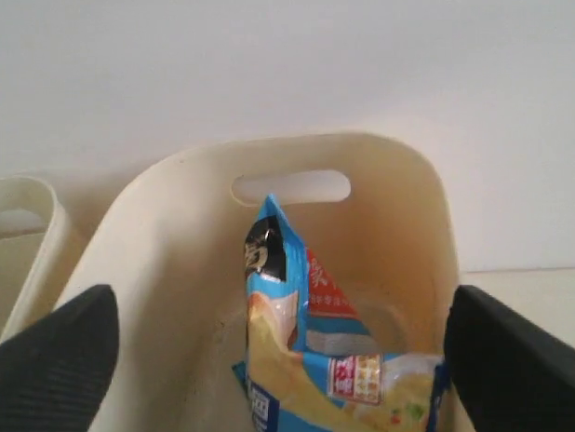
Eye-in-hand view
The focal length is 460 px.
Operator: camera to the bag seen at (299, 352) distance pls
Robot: 7.2 inches.
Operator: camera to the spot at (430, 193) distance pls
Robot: 8.0 inches.
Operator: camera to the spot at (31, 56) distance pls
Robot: 8.8 inches.
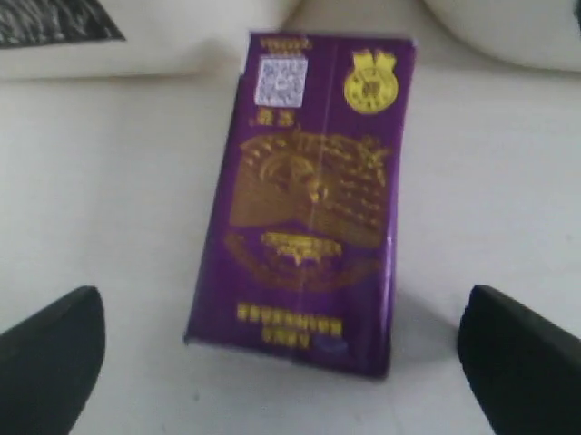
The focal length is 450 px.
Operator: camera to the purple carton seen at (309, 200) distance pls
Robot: 4.4 inches.
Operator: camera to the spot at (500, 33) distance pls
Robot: 5.5 inches.
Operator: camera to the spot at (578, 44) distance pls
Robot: 5.2 inches.
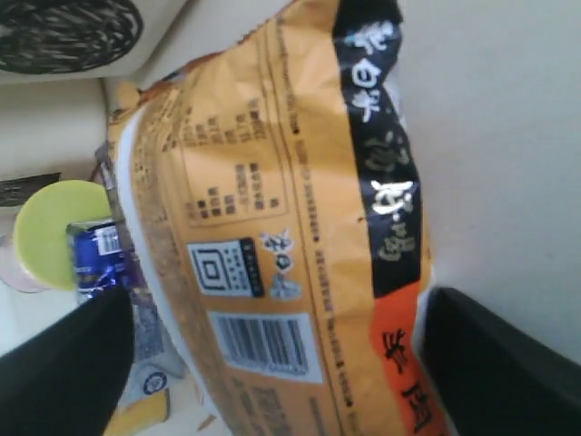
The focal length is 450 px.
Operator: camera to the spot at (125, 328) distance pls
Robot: 4.3 inches.
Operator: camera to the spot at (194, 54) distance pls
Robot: 6.7 inches.
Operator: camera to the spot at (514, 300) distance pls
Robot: 3.7 inches.
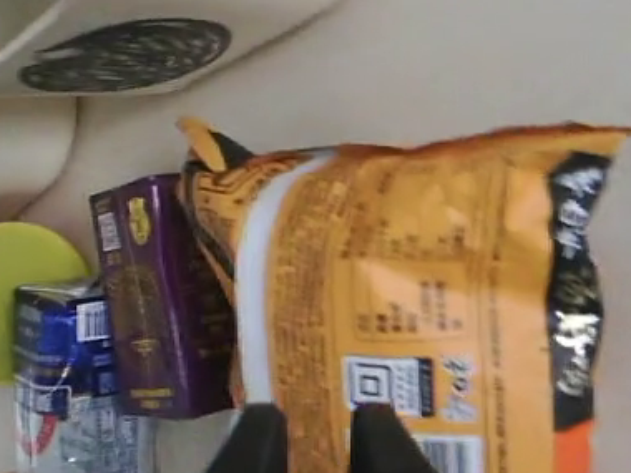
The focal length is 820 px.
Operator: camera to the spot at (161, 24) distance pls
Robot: 8.9 inches.
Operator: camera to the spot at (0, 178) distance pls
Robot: 14.1 inches.
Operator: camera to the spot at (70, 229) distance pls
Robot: 15.1 inches.
